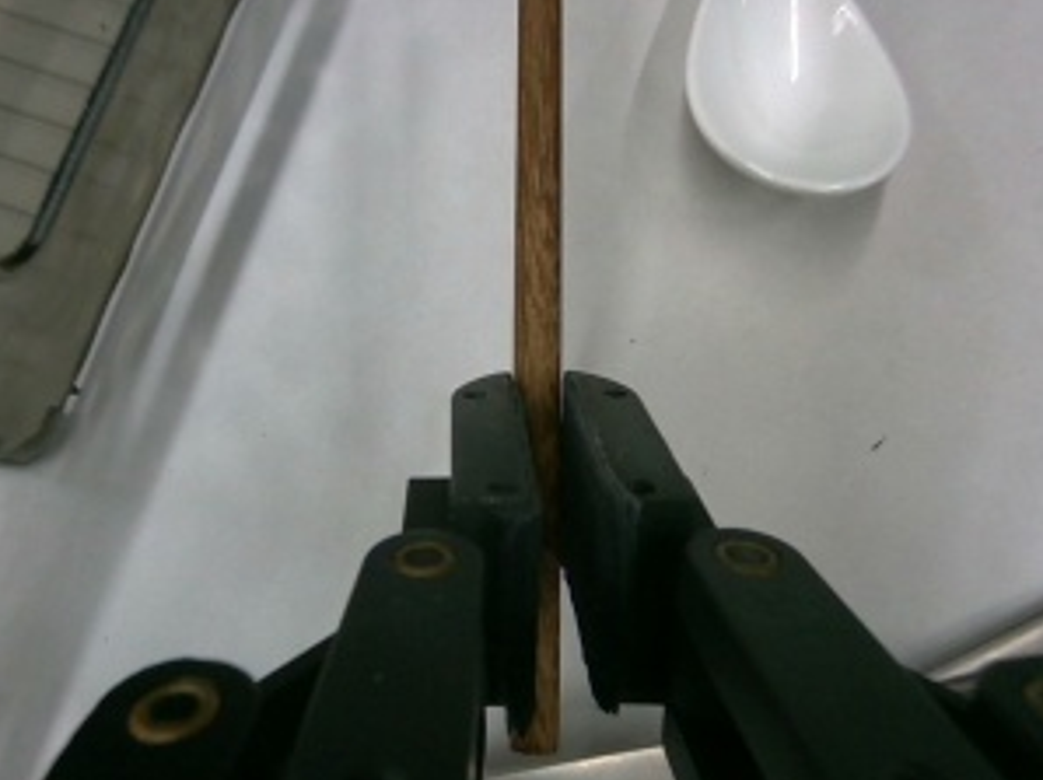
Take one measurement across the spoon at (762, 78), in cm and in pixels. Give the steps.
True span ≈ 4.2 cm
Endpoints: (687, 78), (897, 78)
Apparent span = 897 − 687 = 210 px
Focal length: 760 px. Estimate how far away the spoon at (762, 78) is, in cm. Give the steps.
Depth = focal length × true span / apparent span = 760 × 4.2 / 210 = 15.2 cm
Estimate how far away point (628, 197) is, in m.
0.160
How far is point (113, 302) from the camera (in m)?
0.156
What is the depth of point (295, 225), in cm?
15.9
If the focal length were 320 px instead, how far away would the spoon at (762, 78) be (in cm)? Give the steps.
Depth = focal length × true span / apparent span = 320 × 4.2 / 210 = 6.4 cm
